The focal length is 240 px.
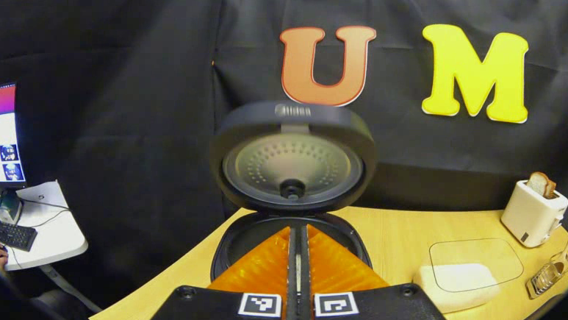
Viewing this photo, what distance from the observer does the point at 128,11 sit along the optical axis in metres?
0.497

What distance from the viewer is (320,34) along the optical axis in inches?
23.65

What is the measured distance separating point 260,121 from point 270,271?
0.140m

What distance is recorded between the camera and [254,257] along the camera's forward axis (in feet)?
0.385

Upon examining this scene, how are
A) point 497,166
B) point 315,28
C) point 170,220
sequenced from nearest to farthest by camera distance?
point 497,166
point 315,28
point 170,220

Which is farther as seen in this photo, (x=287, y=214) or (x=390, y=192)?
(x=390, y=192)

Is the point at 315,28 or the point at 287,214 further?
the point at 315,28

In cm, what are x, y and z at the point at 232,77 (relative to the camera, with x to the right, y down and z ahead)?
(-17.9, -31.0, 72.9)

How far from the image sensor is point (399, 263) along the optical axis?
420mm

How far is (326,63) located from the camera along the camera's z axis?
24.14 inches

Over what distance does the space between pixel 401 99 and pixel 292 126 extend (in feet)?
1.586

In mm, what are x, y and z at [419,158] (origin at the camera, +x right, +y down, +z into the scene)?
(370, 6, 562)

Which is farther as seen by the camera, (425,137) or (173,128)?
(173,128)

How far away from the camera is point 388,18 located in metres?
0.490

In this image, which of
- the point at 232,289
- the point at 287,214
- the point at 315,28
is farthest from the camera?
the point at 315,28

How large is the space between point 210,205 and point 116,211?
0.390 m

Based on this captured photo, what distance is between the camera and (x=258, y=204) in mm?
327

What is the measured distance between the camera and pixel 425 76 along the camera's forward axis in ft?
1.612

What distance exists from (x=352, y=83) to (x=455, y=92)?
294 mm

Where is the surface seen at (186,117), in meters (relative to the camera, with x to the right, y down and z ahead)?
(-0.347, -0.160, 0.758)

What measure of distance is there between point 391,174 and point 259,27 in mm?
691

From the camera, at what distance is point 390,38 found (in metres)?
0.506

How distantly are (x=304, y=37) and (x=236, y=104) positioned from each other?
0.341m
